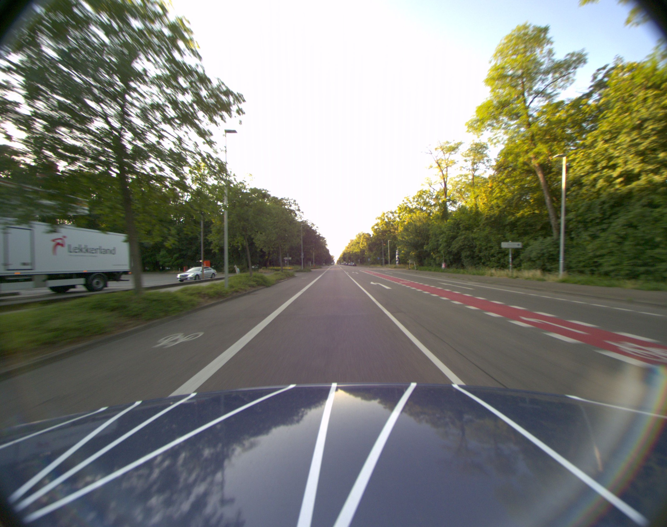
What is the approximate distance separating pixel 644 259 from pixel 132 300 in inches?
860

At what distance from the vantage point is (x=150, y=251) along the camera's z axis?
149 ft

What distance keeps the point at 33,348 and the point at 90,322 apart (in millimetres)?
1152

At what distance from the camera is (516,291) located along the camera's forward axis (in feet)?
45.2

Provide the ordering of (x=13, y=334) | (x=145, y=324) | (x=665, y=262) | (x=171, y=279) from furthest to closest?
(x=171, y=279)
(x=665, y=262)
(x=145, y=324)
(x=13, y=334)

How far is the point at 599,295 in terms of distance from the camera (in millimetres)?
10817

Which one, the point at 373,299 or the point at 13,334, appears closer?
the point at 13,334

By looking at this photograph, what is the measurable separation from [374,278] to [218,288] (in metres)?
15.3

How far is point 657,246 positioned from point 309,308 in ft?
58.4

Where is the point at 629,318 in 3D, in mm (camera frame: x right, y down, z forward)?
(8711, 1542, 6928)

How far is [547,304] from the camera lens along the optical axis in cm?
926

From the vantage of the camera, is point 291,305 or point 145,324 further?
point 291,305

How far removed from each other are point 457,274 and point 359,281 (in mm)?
15133

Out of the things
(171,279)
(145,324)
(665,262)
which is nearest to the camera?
(145,324)

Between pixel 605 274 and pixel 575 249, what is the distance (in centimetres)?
607

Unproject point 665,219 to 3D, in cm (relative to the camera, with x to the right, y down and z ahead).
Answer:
(1662, -233, 1178)

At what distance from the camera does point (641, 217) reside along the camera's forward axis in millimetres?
13472

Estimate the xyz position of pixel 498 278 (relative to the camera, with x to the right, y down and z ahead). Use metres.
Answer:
(14.71, 1.08, 21.04)

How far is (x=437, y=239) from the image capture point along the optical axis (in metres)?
35.1

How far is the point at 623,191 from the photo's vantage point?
13.6m

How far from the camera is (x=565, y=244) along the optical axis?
17.4 m

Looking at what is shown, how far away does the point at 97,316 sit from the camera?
19.4ft

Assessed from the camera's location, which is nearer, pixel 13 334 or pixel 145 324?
pixel 13 334
